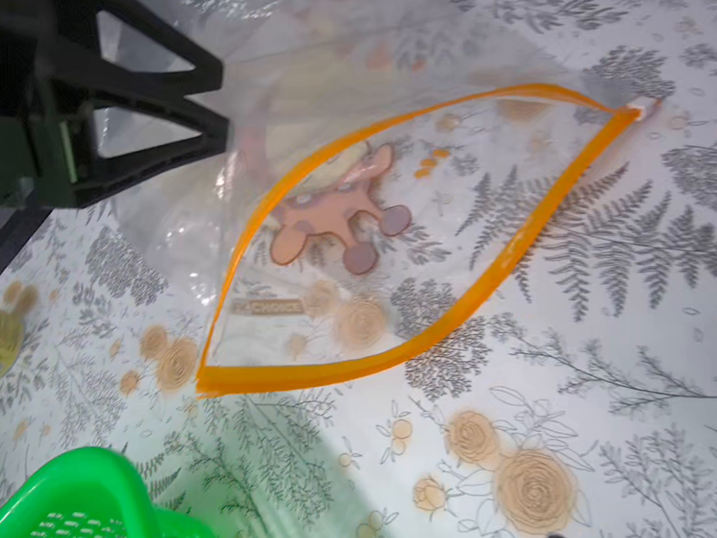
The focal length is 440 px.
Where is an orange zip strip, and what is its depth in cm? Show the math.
Pixel: (221, 380)
Edges: (245, 393), (523, 84)
Size in the image = sqrt((523 - 245)^2 + (393 - 84)^2) = 416 px
Real size ≈ 29.9 cm
Distance = focal length * real size / size in the image = 440 * 29.9 / 416 = 31.6 cm
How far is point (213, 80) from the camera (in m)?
0.235
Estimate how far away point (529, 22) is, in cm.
34.5
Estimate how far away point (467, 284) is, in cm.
28.8
